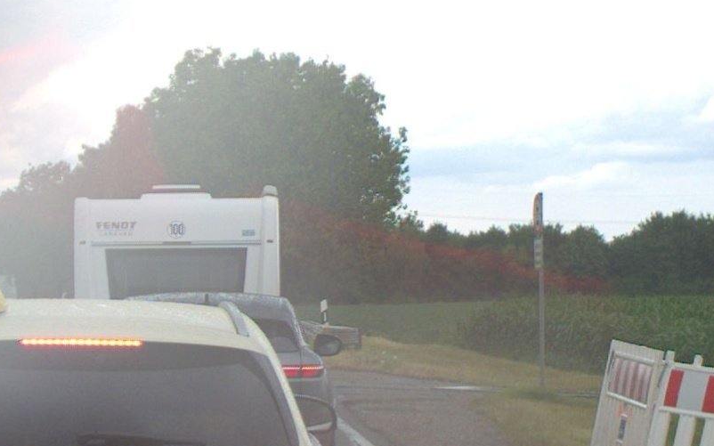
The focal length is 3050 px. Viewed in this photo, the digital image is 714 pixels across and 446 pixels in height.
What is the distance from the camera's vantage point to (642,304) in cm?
7476

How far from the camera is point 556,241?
1711 inches

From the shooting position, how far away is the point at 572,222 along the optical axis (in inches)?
1704

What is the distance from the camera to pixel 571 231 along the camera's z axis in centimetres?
4330
